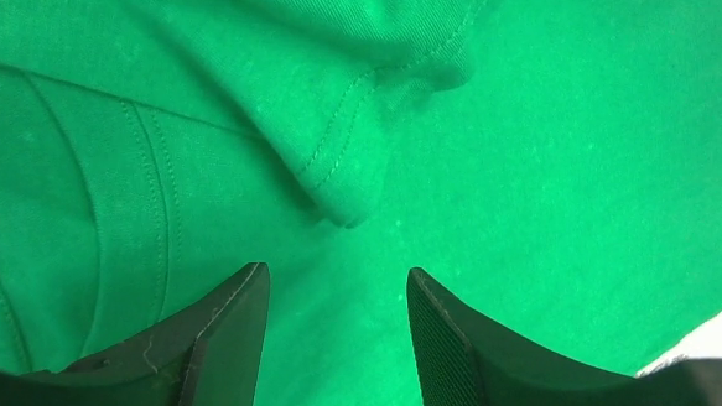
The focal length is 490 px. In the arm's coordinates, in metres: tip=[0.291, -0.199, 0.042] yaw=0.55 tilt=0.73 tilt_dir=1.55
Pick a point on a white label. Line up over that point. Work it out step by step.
White label: at (717, 337)
Spot straight below the gripper: (304, 251)
Offset right in the picture: about 0.295 m
Offset up in the picture: about -0.107 m
Picture right, in the arm's axes = (cos(yaw), sin(yaw)) = (cos(0.55), sin(0.55)) = (0.853, 0.523)
Picture up, in the arm's axes = (-sin(yaw), cos(yaw)) = (-0.523, 0.853)
Move = offset right * picture right + offset up * picture up = 0.295 * (0.853, 0.523) + (-0.107) * (-0.523, 0.853) = (0.308, 0.063) m
Target = tip + move = (0.291, -0.199) + (0.308, 0.063) = (0.599, -0.136) m
Distance to move = sqrt(0.308^2 + 0.063^2) = 0.314 m
Lined up before moving (within 0.02 m)? 0.314 >= 0.02, so no
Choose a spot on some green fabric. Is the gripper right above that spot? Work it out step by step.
Green fabric: at (192, 98)
Spot straight below the gripper: (304, 251)
Offset right in the picture: about -0.036 m
Offset up in the picture: about 0.052 m
Picture right, in the arm's axes = (cos(yaw), sin(yaw)) = (cos(0.55), sin(0.55)) = (0.853, 0.523)
Picture up, in the arm's axes = (-sin(yaw), cos(yaw)) = (-0.523, 0.853)
Move = offset right * picture right + offset up * picture up = -0.036 * (0.853, 0.523) + 0.052 * (-0.523, 0.853) = (-0.058, 0.026) m
Target = tip + move = (0.291, -0.199) + (-0.058, 0.026) = (0.233, -0.173) m
Distance to move = sqrt((-0.058)^2 + 0.026^2) = 0.064 m
Lined up (within 0.02 m)? 0.064 >= 0.02, so no
